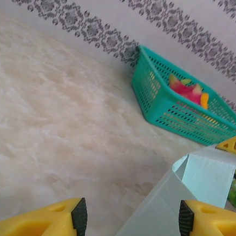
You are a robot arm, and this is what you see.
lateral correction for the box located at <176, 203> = Right.
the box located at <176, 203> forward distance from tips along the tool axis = 0.03 m.
